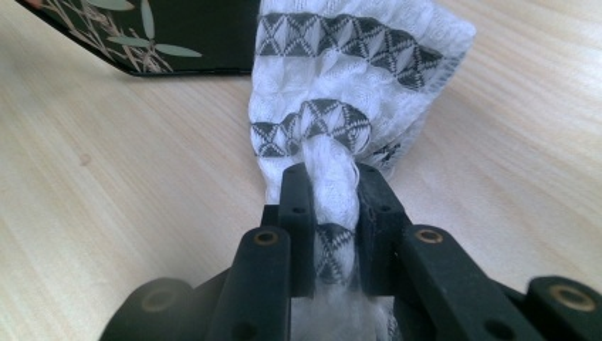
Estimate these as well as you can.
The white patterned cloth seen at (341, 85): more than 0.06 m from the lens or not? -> yes
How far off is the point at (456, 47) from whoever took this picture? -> approx. 0.09 m
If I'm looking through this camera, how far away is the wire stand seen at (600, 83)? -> This photo doesn't show any wire stand.
